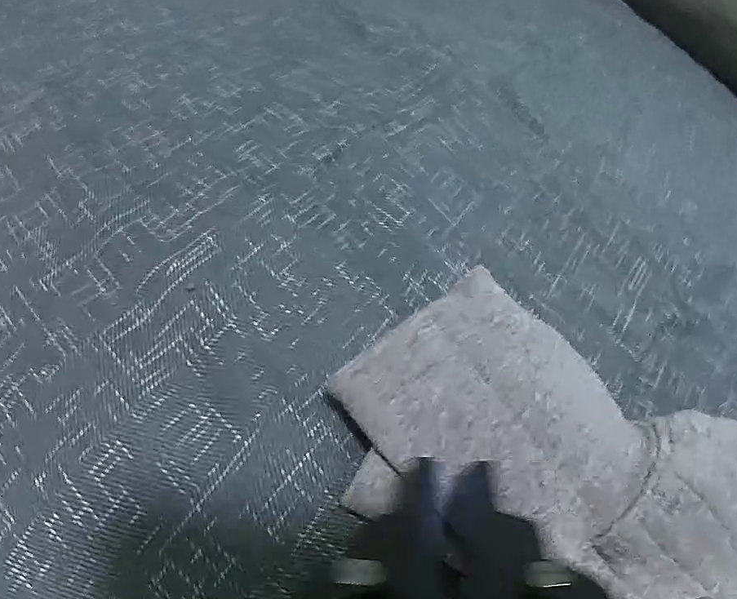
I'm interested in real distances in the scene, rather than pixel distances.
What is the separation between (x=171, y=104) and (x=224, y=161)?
0.162 ft

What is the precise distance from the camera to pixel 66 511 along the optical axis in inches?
4.44

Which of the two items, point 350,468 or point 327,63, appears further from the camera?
point 327,63

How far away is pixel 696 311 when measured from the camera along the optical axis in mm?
221

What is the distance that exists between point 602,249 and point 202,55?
23.0cm

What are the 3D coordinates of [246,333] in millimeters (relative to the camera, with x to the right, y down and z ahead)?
(-39, 10, 157)

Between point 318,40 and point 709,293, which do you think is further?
point 318,40

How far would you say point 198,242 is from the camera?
0.561ft

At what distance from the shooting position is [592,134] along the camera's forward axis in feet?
0.95

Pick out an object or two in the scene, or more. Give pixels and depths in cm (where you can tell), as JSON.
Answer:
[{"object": "trousers", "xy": [489, 371]}, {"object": "dark blue patterned bedspread", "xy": [120, 232], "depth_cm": 16.5}]

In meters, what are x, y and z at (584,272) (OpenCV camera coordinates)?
(0.096, -0.013, 0.212)

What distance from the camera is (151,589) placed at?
107 millimetres

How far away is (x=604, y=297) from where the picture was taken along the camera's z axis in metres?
0.21

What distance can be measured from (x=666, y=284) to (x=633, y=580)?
0.523 feet

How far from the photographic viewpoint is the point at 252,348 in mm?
154

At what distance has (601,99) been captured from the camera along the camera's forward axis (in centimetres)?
32.8

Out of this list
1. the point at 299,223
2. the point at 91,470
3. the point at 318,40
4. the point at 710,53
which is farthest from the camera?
the point at 710,53

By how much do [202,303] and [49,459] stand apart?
0.07m
